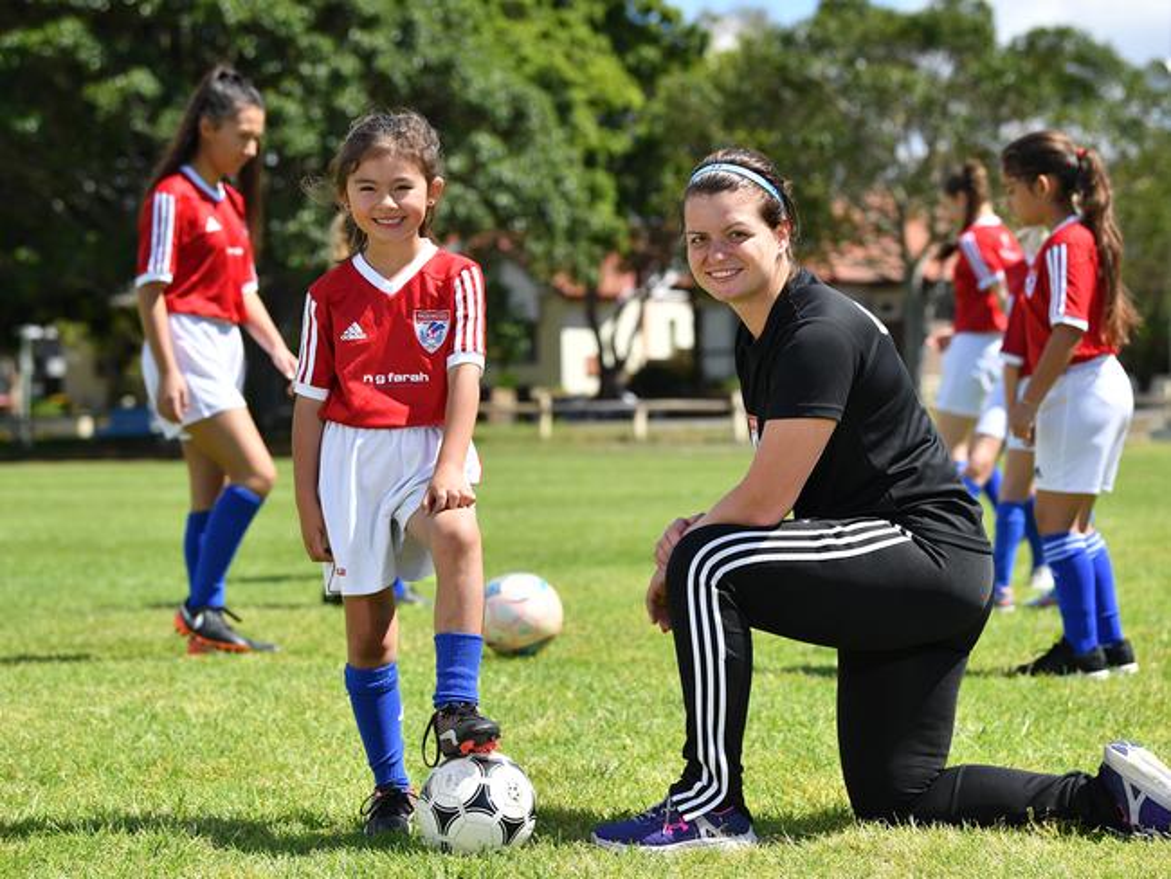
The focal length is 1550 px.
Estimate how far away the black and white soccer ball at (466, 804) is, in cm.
389.1
